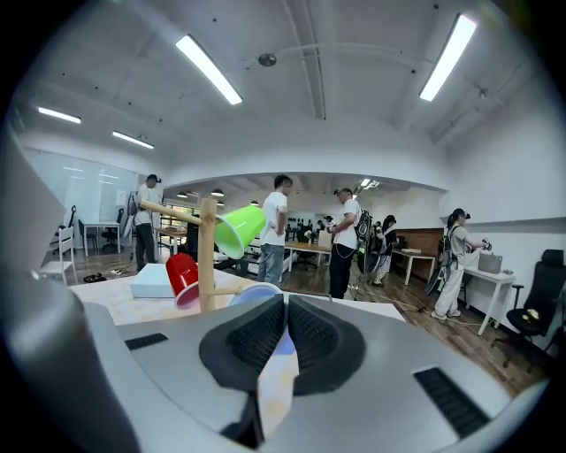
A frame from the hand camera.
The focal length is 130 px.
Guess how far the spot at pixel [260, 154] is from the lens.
about 290 centimeters

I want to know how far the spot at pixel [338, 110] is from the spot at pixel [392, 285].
about 442 centimeters

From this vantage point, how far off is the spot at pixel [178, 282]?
about 16 centimeters

